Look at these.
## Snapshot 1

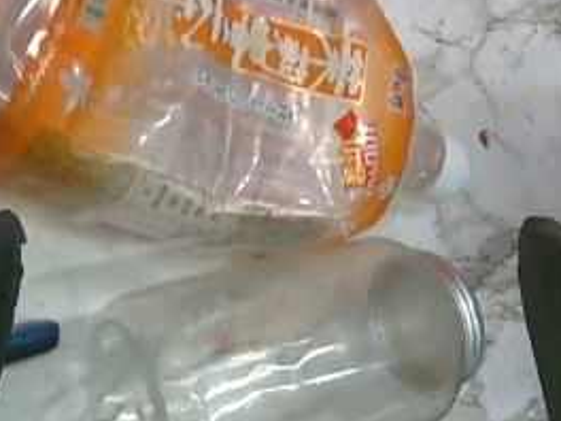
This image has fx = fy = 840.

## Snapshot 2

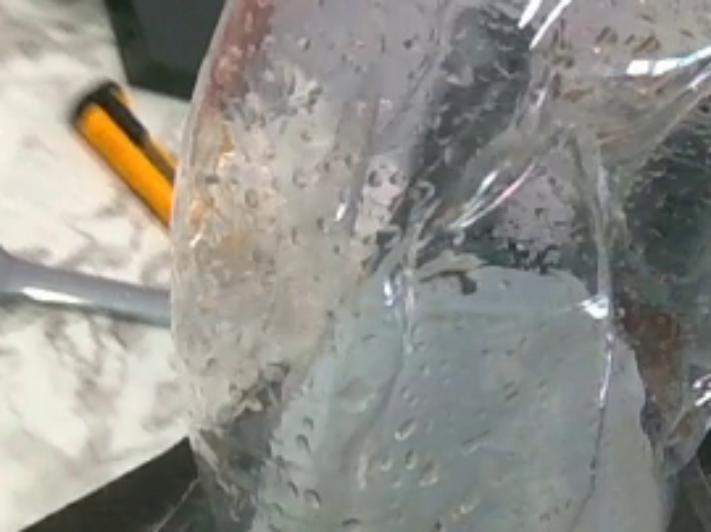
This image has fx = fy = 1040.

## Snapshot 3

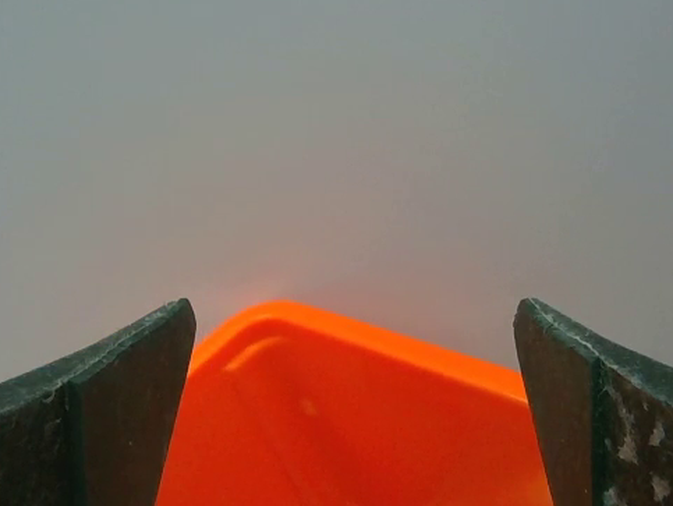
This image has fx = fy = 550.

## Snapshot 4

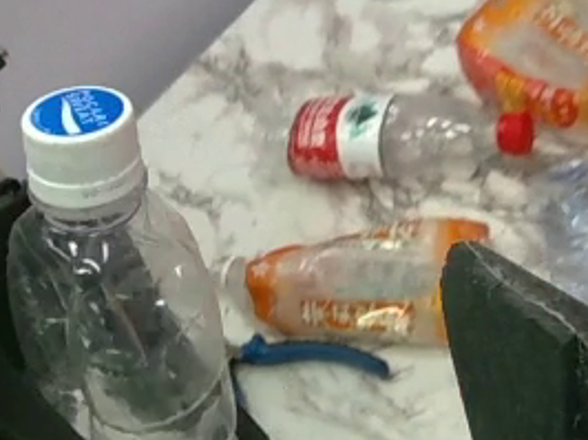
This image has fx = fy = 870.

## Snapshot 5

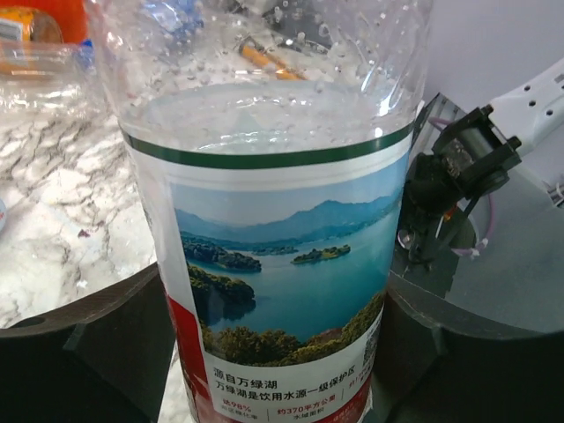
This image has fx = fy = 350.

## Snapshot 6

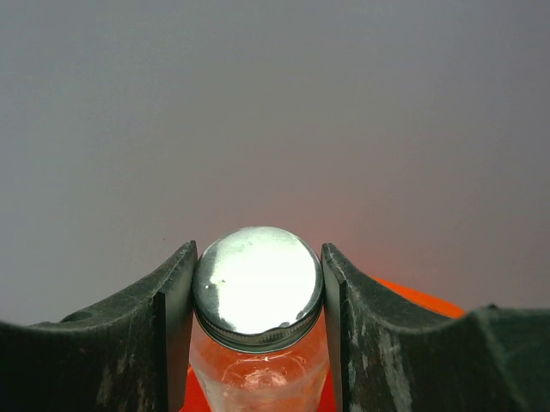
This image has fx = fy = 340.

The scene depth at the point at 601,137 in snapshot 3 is 0.386 m.
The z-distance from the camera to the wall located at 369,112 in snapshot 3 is 0.362 m.
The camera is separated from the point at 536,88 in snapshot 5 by 0.350 m.
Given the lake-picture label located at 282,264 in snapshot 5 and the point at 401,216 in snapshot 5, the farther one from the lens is the point at 401,216 in snapshot 5.
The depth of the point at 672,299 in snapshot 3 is 0.468 m.
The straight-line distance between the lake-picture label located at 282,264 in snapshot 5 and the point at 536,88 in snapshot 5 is 0.409 m.
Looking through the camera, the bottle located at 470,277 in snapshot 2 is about 0.073 m away.
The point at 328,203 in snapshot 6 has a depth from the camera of 0.518 m.
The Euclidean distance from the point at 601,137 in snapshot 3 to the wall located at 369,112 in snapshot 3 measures 0.174 m.
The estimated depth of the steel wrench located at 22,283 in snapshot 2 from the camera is 0.492 m.
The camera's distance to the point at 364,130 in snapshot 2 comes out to 0.073 m.
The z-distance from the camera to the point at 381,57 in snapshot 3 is 0.345 m.
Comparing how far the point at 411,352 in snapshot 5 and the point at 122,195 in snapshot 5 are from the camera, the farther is the point at 122,195 in snapshot 5.
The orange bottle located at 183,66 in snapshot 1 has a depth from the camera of 0.247 m.
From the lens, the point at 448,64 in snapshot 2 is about 0.070 m away.
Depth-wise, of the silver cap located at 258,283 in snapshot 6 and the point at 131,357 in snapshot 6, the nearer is the point at 131,357 in snapshot 6.
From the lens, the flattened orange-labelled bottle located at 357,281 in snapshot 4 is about 0.611 m away.
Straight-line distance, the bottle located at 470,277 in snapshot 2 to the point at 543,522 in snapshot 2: 0.023 m.
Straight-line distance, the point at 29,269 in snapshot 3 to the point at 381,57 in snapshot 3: 0.274 m.
